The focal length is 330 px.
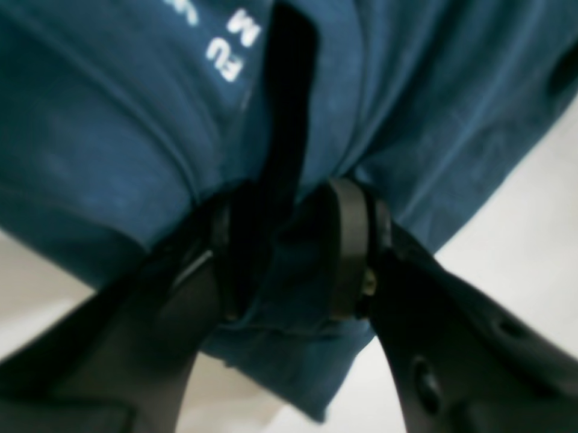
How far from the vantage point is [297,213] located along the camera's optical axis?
102mm

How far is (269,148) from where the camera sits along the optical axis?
10.4cm

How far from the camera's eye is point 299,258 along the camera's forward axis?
0.103 metres

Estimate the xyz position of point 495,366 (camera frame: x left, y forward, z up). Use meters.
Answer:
(-0.034, 0.053, -0.025)

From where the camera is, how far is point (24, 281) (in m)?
0.106

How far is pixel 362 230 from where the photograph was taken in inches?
3.40

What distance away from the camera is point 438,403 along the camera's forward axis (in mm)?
66

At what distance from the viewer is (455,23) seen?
0.124m

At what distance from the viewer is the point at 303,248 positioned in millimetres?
103

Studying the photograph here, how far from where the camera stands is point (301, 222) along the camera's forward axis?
102 mm

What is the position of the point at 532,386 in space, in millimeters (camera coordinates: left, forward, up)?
(-36, 47, -25)

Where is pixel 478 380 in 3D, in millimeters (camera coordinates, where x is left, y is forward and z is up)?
(-33, 56, -29)
